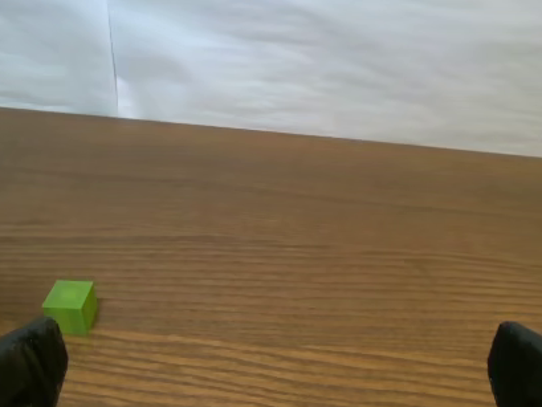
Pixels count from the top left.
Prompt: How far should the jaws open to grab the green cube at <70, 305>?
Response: about 3.6cm

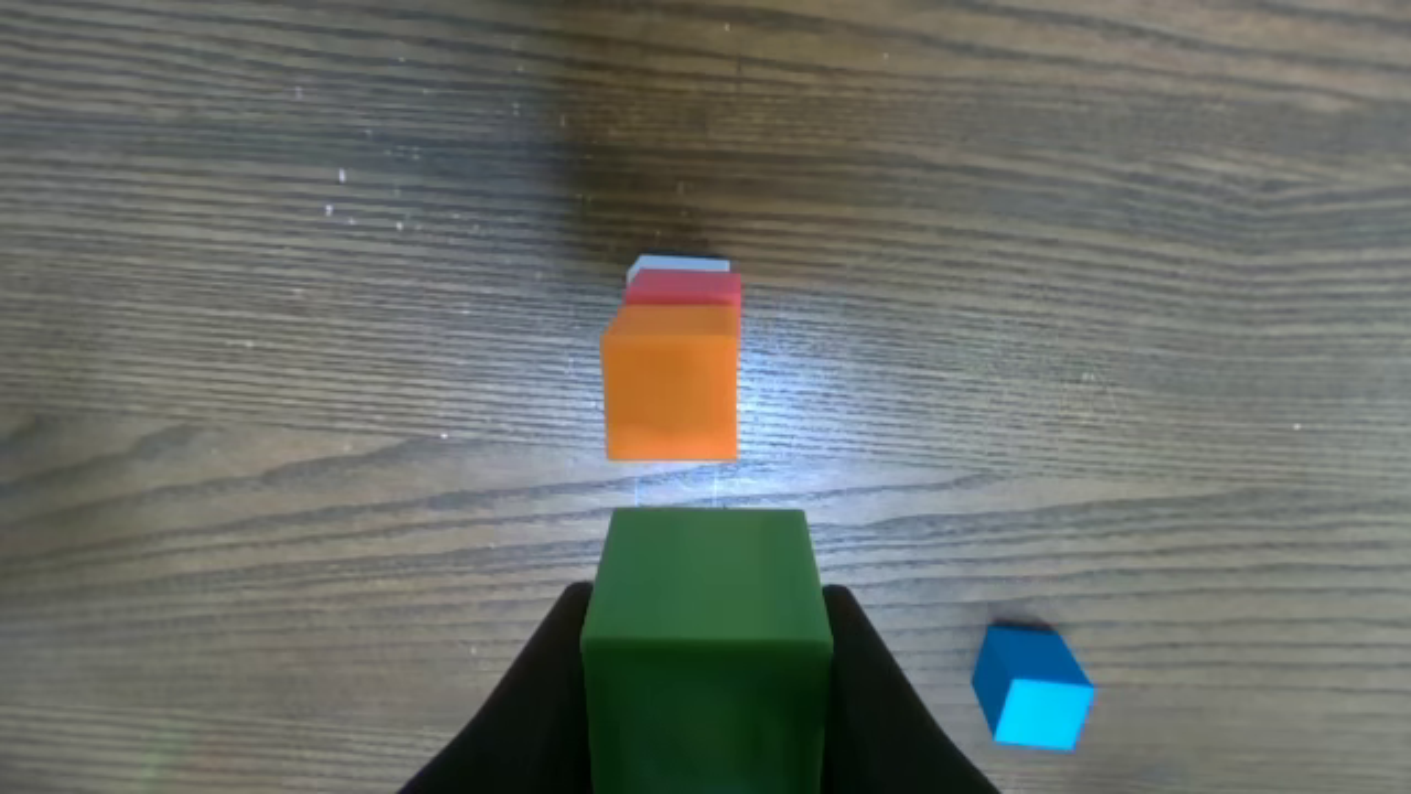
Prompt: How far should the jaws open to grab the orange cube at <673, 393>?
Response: about 2.5cm

